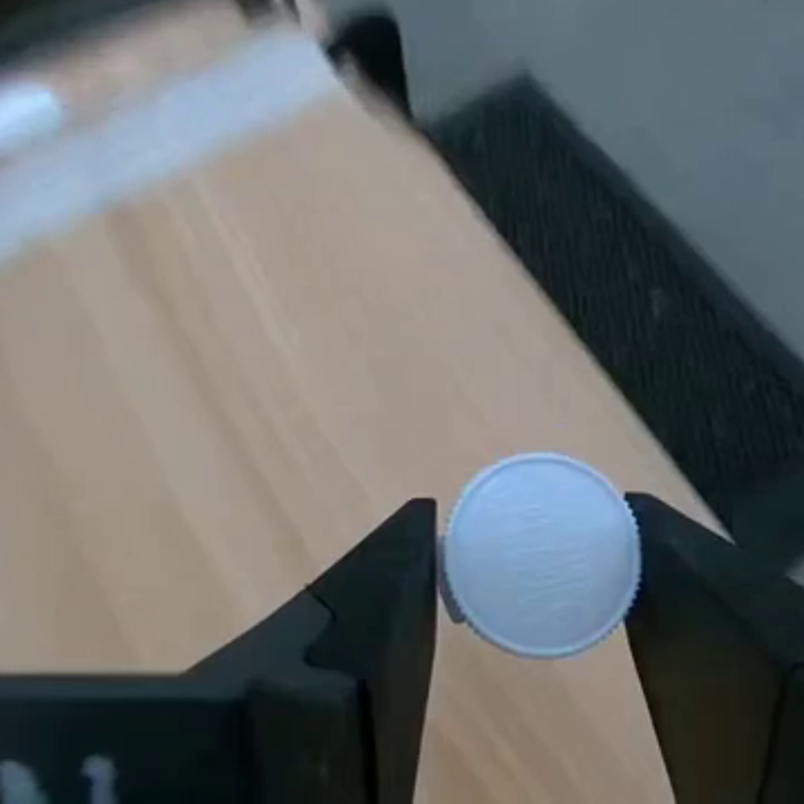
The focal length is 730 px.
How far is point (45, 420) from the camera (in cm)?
22.4
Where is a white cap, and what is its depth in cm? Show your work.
Location: (543, 537)
Opposite edges: (541, 454), (541, 657)
Size in the image = 657 - 454 = 203 px
Physical size ≈ 2.5 cm
Depth = focal length * physical size / size in the image = 730 * 2.5 / 203 = 9.0 cm
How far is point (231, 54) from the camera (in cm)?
27.8
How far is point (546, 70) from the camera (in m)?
1.373
